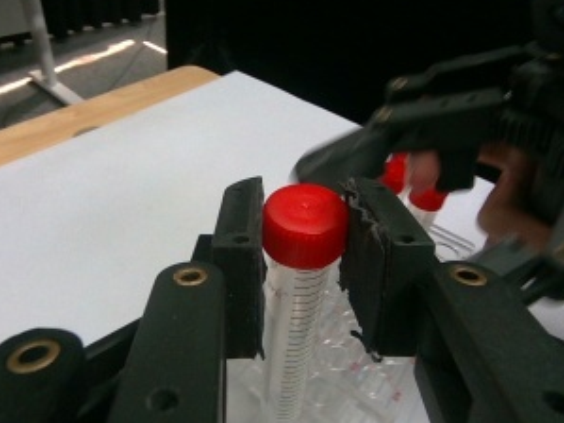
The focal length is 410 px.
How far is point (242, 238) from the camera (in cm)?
7.7
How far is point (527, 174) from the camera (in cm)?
18.0
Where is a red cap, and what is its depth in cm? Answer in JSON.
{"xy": [306, 219], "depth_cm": 9.0}
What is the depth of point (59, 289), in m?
0.309
